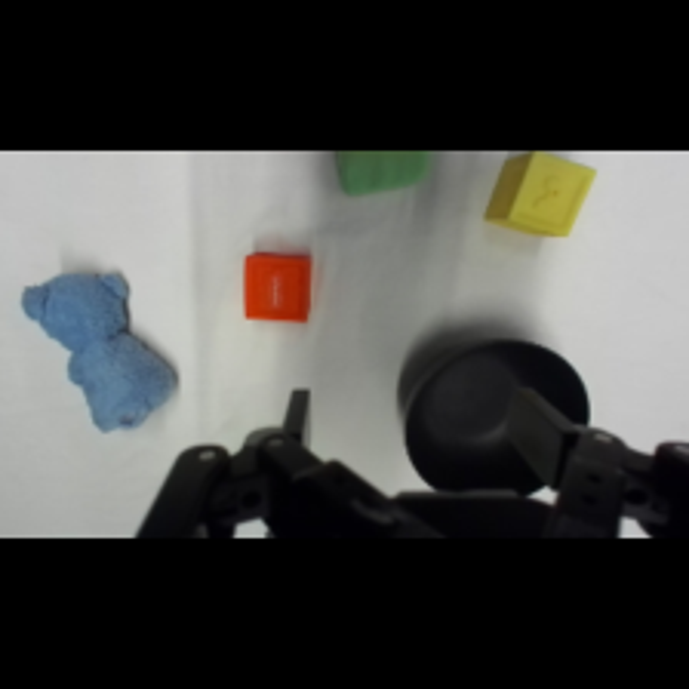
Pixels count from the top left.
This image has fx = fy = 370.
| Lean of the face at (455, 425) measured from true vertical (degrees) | 85 |
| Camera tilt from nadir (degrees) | 16 |
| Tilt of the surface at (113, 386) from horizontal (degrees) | 22 |
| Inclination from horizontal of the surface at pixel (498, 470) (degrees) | 59 |
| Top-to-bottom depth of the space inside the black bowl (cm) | 5 |
